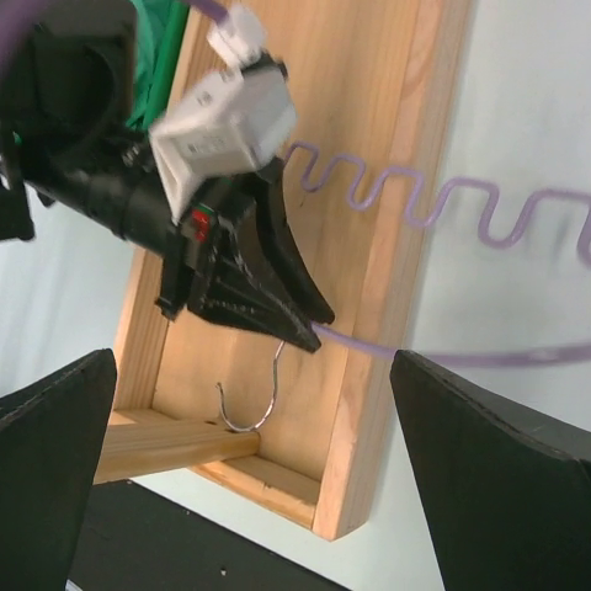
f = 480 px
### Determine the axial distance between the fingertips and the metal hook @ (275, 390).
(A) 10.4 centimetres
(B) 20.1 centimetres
(A)

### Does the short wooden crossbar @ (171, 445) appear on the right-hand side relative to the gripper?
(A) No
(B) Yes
(A)

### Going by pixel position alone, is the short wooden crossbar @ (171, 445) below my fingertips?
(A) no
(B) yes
(B)

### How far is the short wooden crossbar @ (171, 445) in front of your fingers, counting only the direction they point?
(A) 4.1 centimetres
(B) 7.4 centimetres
(A)

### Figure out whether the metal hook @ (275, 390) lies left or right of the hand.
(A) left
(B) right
(B)

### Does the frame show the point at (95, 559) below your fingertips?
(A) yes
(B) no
(A)

